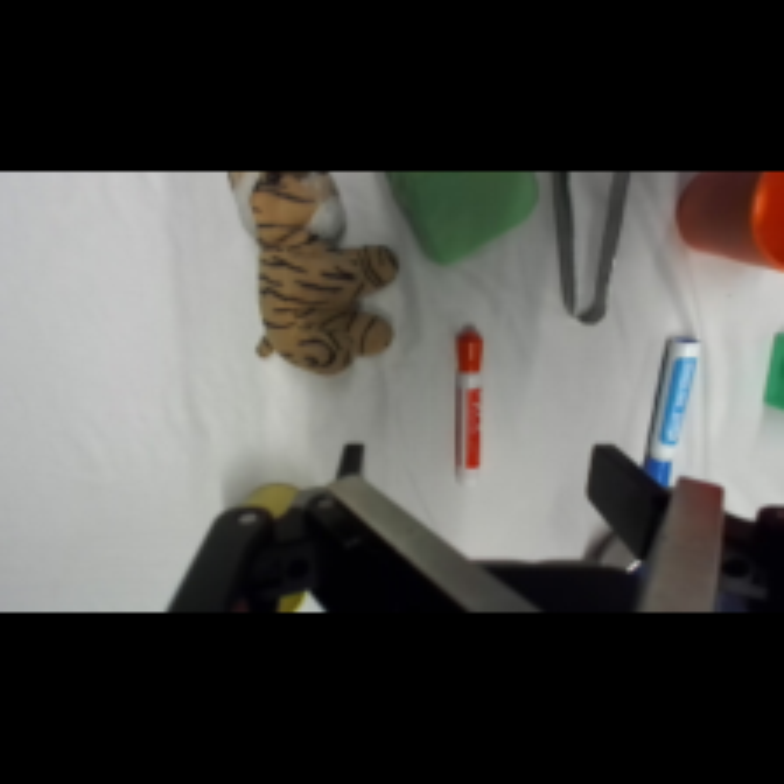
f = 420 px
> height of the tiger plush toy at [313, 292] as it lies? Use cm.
7.5 centimeters
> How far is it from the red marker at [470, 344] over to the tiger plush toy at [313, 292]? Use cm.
12.3 centimeters
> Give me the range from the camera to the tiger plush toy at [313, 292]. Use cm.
24.5 centimeters
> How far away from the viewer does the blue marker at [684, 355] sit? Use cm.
30.8 centimeters
